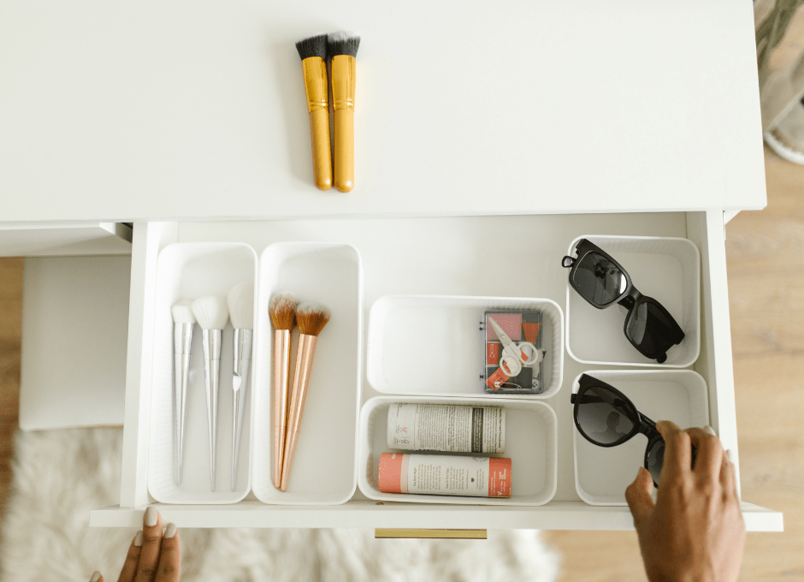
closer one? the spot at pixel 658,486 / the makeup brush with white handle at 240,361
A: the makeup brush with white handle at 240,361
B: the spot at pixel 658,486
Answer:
B
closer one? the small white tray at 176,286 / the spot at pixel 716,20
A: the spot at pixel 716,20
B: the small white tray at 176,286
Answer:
A
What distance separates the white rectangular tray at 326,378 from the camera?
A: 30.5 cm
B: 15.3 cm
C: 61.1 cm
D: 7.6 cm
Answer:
C
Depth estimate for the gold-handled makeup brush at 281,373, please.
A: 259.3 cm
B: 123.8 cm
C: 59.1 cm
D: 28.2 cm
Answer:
C
